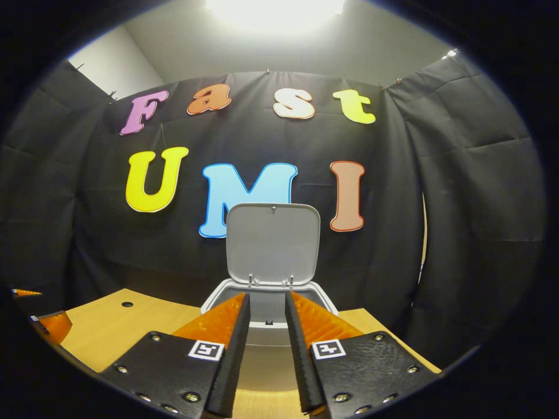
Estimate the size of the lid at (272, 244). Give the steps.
Real span ≈ 19.4 cm
Opposite edges: (226, 243), (318, 245)
Span in pixels = √((318 − 226)² + (245 − 243)²) = 92 px
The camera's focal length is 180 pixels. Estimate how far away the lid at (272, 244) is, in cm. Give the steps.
Distance = focal length × real span / span in pixels = 180 × 19.4 / 92 = 38.0 cm
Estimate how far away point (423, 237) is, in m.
0.577
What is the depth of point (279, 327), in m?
0.215
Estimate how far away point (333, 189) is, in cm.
65.0
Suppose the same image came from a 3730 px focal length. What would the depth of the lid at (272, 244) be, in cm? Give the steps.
Distance = focal length × real span / span in pixels = 3730 × 19.4 / 92 = 786.5 cm
